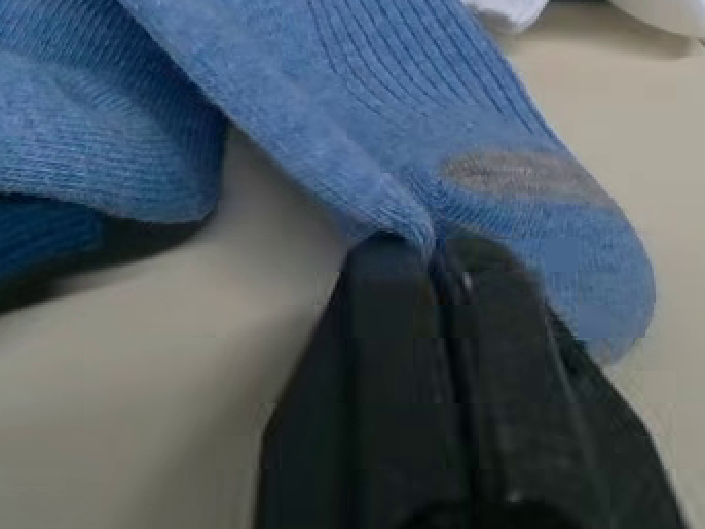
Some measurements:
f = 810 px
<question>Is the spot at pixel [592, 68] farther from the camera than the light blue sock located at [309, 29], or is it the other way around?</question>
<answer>The spot at pixel [592, 68].</answer>
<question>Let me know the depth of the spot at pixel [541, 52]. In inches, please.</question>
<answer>6.7 inches.</answer>
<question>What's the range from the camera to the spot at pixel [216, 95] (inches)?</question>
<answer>3.9 inches.</answer>
